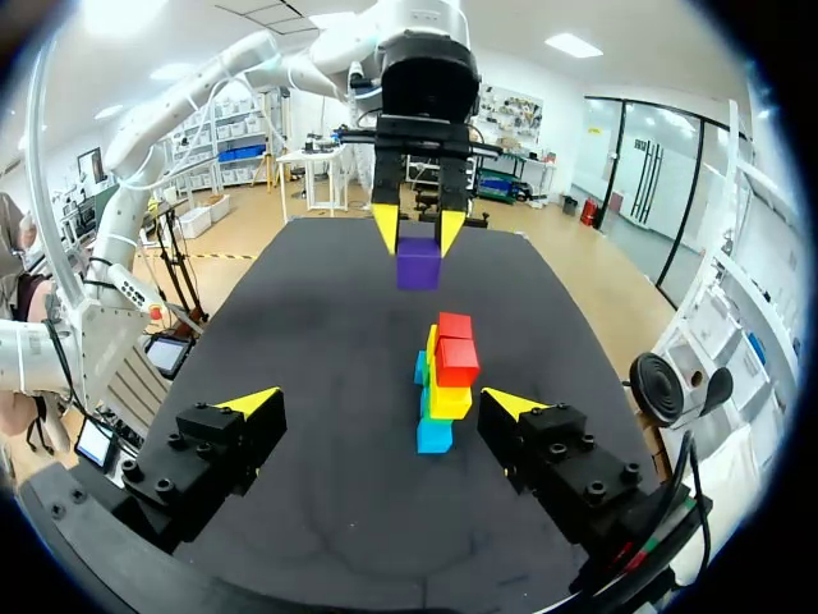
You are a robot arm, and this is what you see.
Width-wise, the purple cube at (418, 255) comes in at 3.0 cm.
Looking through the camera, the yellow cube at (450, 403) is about 20.8 cm away.
